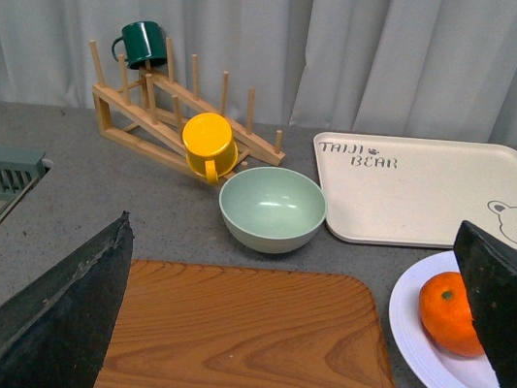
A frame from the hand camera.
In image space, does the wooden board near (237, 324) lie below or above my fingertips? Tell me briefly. The wooden board near (237, 324) appears below the fingertips in the frame.
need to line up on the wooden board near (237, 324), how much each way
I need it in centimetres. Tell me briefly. 2.7 centimeters to the left and 27.3 centimeters down, then it's aligned.
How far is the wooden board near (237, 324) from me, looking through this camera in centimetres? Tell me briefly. 39.3 centimeters or so.
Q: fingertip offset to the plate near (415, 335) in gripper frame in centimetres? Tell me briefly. Shift 14.9 centimeters to the right, 27.2 centimeters down and 16.4 centimeters forward.
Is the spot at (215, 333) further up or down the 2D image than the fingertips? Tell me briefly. In the 2D image, the spot at (215, 333) appears further down.
